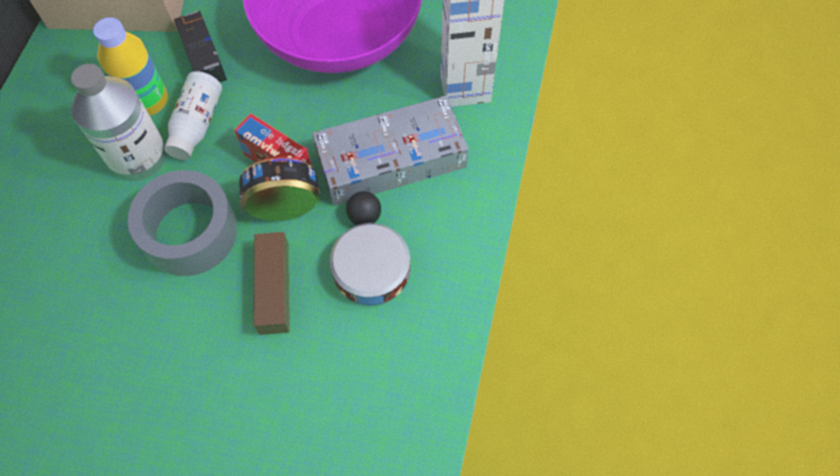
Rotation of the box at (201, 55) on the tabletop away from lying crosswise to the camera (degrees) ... 67
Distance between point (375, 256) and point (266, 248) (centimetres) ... 11.8
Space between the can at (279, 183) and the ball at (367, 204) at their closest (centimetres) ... 3.0
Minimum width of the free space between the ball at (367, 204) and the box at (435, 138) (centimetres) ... 0.5
